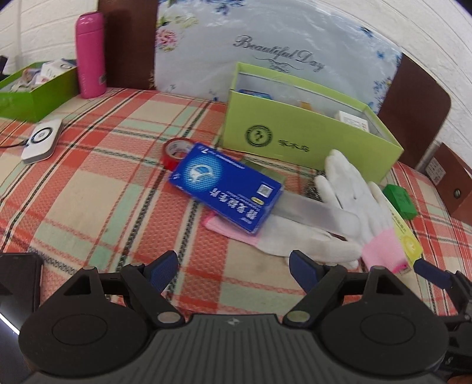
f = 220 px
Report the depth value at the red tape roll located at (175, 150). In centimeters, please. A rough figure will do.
26 cm
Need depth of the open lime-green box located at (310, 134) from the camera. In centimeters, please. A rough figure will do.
27 cm
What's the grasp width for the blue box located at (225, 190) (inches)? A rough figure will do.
2 in
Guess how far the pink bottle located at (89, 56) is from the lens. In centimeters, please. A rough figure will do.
30 cm
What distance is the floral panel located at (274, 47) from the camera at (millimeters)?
324 mm
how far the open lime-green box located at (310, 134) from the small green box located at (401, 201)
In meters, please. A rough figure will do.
0.21 m
